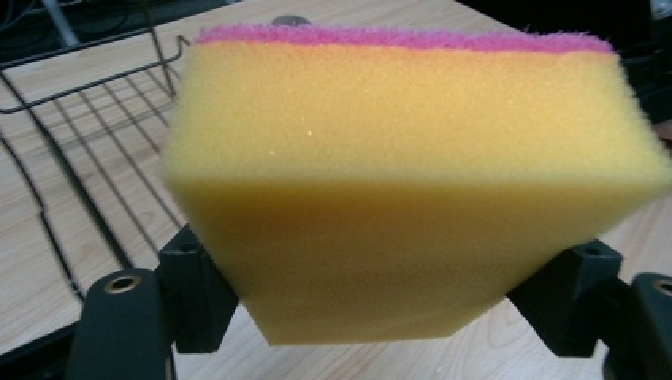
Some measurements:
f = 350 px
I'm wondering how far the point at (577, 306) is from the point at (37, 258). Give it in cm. About 28.4 centimeters
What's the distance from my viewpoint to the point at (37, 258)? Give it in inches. About 8.6 inches
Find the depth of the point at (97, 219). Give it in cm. About 23.8 centimeters
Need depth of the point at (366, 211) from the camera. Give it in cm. About 4.3 centimeters
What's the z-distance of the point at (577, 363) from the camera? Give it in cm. About 21.2 centimeters
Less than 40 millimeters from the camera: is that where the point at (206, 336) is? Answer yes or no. No
